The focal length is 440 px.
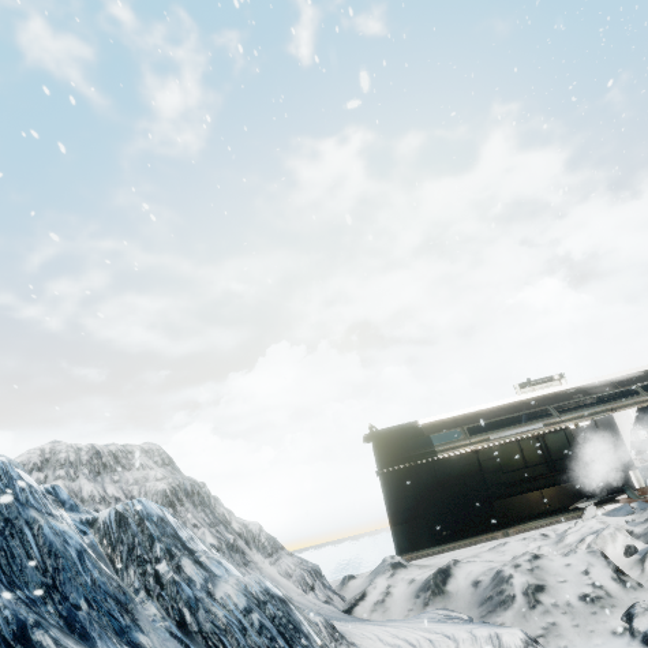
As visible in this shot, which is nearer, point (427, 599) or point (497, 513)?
point (427, 599)

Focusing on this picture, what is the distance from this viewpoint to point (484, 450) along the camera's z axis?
15559 mm

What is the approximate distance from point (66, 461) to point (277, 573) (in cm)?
541

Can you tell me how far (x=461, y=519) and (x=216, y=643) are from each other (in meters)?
11.8

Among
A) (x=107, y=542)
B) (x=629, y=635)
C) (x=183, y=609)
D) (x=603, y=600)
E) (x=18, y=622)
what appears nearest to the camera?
(x=18, y=622)

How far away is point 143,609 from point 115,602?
0.35 metres

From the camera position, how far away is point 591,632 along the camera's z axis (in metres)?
7.54

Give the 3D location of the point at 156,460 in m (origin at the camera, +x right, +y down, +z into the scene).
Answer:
(-4.12, 3.46, 11.61)

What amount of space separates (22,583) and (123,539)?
1473 mm

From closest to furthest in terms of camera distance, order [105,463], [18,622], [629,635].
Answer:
[18,622] < [629,635] < [105,463]

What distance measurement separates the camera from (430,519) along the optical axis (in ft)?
49.5

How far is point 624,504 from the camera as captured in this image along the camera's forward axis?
13.2 meters

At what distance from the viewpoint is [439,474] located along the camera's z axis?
15.5 m

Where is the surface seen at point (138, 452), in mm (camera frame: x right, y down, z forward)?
(-4576, 3256, 11665)

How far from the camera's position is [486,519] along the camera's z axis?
14801mm

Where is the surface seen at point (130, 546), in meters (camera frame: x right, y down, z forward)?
(-2.63, 3.10, 6.47)

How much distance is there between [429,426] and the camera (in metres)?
18.7

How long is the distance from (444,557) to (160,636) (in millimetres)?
10487

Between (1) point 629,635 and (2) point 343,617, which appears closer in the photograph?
(1) point 629,635

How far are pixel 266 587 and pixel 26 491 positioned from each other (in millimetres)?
3612

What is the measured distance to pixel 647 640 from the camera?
6654 millimetres

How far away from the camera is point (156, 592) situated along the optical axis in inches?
233
